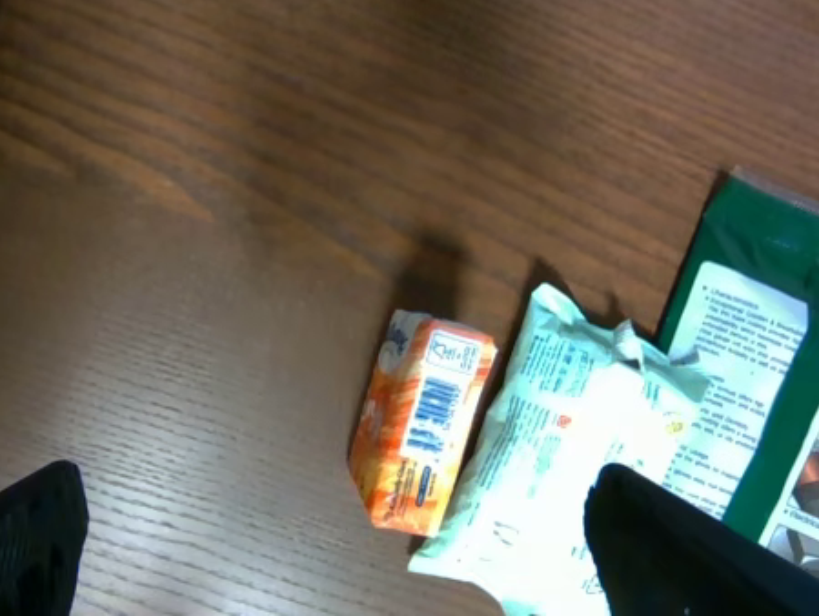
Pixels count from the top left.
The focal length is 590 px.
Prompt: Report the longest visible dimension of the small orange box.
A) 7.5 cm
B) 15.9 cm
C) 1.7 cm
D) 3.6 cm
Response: A

